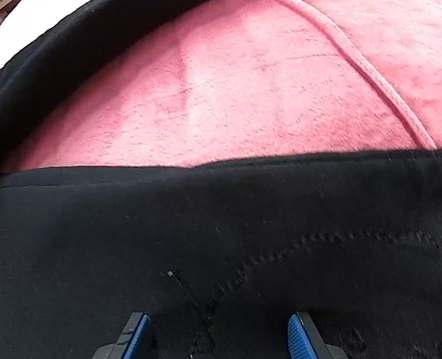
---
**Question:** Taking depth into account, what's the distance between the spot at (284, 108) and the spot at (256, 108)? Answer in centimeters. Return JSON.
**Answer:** {"answer_cm": 1.6}

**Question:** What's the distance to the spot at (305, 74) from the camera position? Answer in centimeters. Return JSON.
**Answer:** {"answer_cm": 18.0}

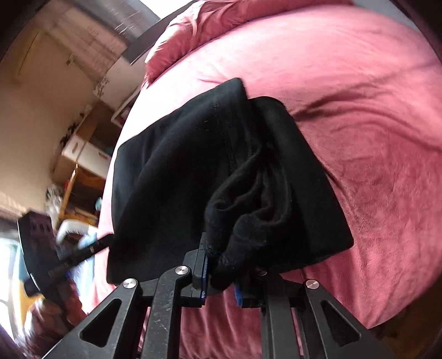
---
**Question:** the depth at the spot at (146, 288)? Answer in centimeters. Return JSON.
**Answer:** {"answer_cm": 6.5}

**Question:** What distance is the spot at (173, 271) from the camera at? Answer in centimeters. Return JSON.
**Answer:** {"answer_cm": 7.4}

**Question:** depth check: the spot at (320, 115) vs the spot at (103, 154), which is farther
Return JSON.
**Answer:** {"answer": "spot at (103, 154)"}

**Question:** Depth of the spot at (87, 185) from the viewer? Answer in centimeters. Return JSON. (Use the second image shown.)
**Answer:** {"answer_cm": 115.8}

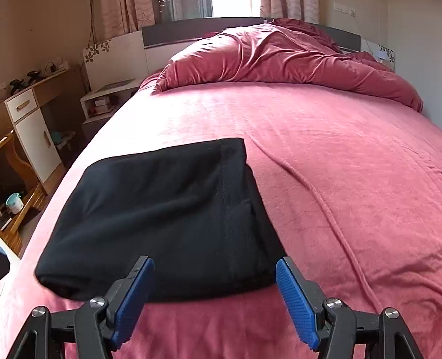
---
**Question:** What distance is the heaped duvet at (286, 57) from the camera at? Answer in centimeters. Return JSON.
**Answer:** {"answer_cm": 90.8}

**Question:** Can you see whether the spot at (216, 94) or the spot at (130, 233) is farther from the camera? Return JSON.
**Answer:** {"answer": "spot at (216, 94)"}

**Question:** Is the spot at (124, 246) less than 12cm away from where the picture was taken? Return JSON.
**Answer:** {"answer": false}

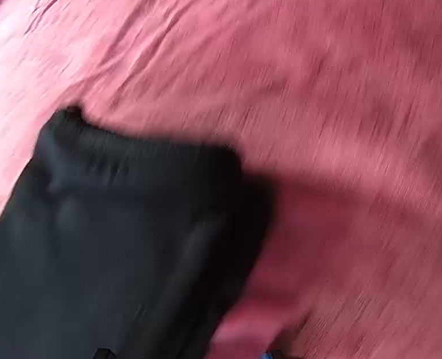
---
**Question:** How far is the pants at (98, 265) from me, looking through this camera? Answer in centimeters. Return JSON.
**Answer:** {"answer_cm": 13.0}

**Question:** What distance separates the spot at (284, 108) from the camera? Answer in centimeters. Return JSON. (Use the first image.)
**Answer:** {"answer_cm": 16.9}

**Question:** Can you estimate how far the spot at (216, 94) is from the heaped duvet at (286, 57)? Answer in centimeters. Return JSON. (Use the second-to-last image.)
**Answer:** {"answer_cm": 43.8}

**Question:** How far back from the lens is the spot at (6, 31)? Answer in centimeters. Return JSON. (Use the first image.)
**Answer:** {"answer_cm": 53.0}

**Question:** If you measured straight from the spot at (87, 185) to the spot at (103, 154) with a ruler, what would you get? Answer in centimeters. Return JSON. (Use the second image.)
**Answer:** {"answer_cm": 41.6}

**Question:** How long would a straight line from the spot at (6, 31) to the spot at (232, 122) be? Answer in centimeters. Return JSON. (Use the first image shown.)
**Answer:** {"answer_cm": 69.9}

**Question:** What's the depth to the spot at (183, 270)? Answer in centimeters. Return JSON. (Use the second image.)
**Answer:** {"answer_cm": 7.5}

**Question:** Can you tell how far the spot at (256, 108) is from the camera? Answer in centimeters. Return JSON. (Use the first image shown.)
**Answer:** {"answer_cm": 17.4}

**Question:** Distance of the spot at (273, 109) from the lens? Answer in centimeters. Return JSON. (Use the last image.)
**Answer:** {"answer_cm": 14.3}

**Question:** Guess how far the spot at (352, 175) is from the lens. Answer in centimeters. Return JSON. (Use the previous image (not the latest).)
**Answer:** {"answer_cm": 36.6}

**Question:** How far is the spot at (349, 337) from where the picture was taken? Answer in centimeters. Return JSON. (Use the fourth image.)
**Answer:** {"answer_cm": 9.3}

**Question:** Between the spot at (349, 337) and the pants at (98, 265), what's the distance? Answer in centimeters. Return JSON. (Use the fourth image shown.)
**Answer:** {"answer_cm": 9.7}

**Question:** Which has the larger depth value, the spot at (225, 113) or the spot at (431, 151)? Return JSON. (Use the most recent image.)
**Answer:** {"answer": "spot at (225, 113)"}

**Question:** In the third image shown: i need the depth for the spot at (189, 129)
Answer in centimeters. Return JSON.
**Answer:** {"answer_cm": 55.5}

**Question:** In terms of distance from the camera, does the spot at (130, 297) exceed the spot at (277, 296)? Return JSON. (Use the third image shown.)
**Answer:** {"answer": false}

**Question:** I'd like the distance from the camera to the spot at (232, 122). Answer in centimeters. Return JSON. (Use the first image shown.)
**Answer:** {"answer_cm": 17.1}

